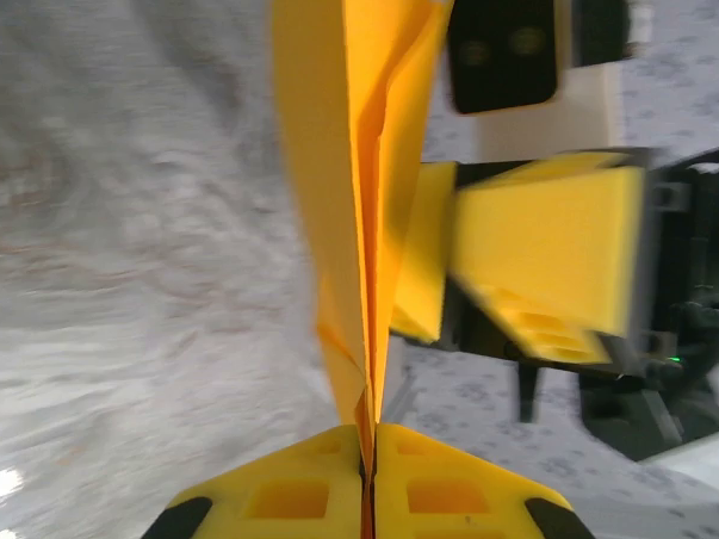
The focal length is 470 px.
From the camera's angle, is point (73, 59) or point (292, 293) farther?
point (292, 293)

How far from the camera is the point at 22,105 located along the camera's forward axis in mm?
184

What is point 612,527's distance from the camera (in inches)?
24.77

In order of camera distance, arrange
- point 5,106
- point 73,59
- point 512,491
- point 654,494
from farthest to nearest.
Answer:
point 654,494 > point 73,59 > point 5,106 > point 512,491

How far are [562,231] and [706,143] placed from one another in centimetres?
65.1

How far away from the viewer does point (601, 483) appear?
25.77 inches

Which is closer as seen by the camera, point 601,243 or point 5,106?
point 601,243

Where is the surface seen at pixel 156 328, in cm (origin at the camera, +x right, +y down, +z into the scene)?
(-10.8, 3.2, 24.9)

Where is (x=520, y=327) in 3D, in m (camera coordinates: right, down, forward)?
(0.038, 0.014, 0.111)

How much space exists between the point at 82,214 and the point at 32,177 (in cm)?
2.6

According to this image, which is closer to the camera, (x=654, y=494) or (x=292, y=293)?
(x=292, y=293)

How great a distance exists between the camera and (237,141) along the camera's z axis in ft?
1.06

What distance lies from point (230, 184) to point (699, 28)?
0.61 meters

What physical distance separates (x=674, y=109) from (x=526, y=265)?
652 millimetres

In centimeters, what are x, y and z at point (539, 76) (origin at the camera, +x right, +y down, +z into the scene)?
(6.0, -6.4, 15.6)

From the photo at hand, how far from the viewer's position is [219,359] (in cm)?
29.9

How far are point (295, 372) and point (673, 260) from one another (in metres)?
0.31

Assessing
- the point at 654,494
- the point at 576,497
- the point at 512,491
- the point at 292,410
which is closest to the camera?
the point at 512,491

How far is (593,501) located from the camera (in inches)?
26.39

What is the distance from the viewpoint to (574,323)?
0.312 feet

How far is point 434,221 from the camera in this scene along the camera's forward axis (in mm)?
137

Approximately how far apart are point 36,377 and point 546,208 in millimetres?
201

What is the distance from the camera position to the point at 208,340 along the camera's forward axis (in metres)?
0.29
